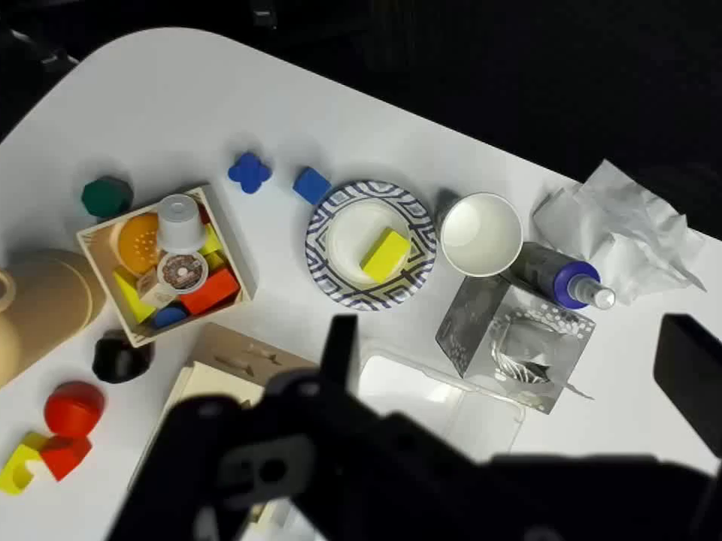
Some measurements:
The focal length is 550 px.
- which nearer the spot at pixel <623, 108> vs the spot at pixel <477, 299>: the spot at pixel <477, 299>
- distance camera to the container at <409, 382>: 0.71 m
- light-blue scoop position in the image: can't see any light-blue scoop
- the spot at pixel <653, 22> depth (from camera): 1.32 m
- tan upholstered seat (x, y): not found
